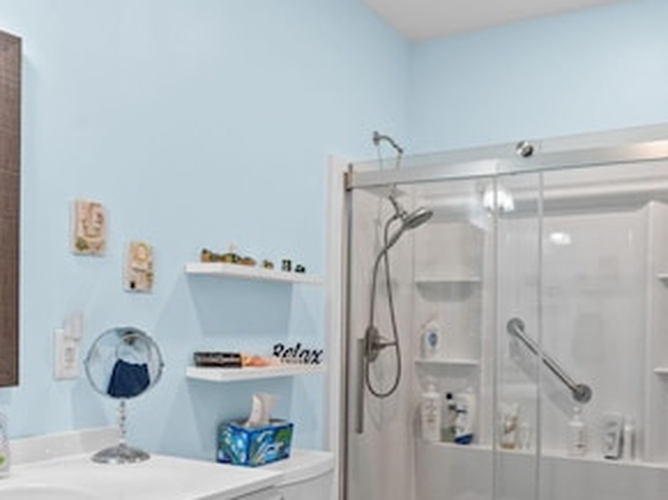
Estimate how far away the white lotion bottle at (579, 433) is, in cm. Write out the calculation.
Edges: (578, 404), (578, 456)
Actual size ≈ 18.8 cm
Size in pixels = 456 - 404 = 52 px
Focal length ≈ 760 px
Distance from the camera = focal length * actual size / size in pixels = 760 * 18.8 / 52 = 274.8 cm
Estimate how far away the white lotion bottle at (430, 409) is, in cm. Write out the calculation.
Edges: (433, 383), (429, 441)
Actual size ≈ 23.1 cm
Size in pixels = sqrt((433 - 429)^2 + (441 - 383)^2) = 58 px
Distance from the camera = focal length * actual size / size in pixels = 760 * 23.1 / 58 = 302.7 cm
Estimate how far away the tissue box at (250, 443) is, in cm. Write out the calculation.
Edges: (216, 444), (292, 441)
Actual size ≈ 23.1 cm
Size in pixels = sqrt((292 - 216)^2 + (444 - 441)^2) = 76 px
Distance from the camera = focal length * actual size / size in pixels = 760 * 23.1 / 76 = 231.0 cm
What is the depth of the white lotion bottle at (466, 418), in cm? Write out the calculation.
Edges: (465, 392), (464, 444)
Actual size ≈ 20.0 cm
Size in pixels = sqrt((465 - 464)^2 + (444 - 392)^2) = 52 px
Distance from the camera = focal length * actual size / size in pixels = 760 * 20.0 / 52 = 292.3 cm
